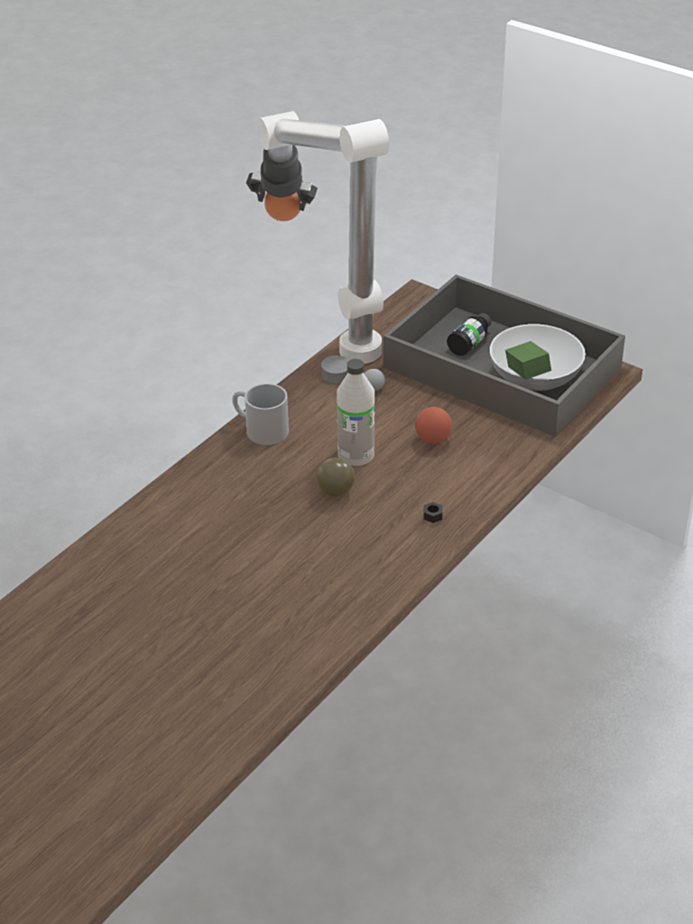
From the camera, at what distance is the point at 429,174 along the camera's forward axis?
5081 millimetres

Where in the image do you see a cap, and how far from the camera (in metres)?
[334,369], 3.008 metres

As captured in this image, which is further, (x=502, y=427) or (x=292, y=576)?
(x=502, y=427)

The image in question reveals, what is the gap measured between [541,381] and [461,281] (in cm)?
34.5

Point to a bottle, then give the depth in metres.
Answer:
(468,334), 3.051 metres

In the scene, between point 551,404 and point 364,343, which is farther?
point 364,343

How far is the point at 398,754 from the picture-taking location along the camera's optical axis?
3.24m

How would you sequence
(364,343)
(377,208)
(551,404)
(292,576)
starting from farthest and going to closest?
(377,208), (364,343), (551,404), (292,576)

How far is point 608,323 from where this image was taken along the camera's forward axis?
137.28 inches

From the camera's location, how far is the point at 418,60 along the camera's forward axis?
5.73 meters

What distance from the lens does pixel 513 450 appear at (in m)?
2.85

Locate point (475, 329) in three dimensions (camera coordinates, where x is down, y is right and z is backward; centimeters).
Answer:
(-25.7, 25.0, -306.4)

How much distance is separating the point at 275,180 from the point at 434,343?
0.47 m

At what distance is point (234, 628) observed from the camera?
2.51 metres

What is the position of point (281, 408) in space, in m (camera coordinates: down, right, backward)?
(-0.097, -0.118, -2.832)

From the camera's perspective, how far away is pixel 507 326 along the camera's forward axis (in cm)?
314.9

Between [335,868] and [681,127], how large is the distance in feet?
5.24

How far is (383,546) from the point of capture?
2.66 metres

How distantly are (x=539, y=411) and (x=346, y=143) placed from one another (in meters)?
0.59
